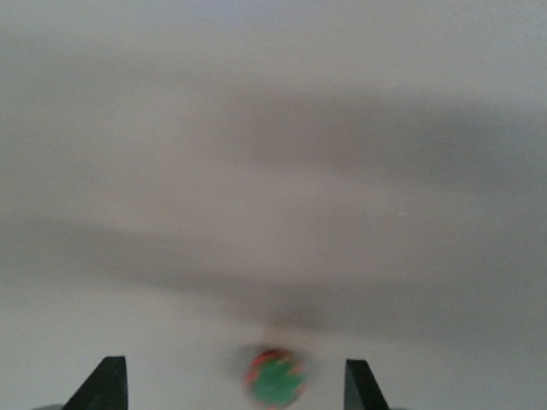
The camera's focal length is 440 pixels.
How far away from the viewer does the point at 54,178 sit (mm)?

Maybe 219 millimetres.

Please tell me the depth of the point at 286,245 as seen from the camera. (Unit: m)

Somewhere near 0.231 metres.

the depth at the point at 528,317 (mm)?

It's about 244 millimetres away.

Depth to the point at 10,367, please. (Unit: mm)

Its depth is about 266 millimetres.

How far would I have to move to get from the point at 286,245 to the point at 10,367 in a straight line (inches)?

Just about 7.5 inches.

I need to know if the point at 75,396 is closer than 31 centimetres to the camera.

Yes.

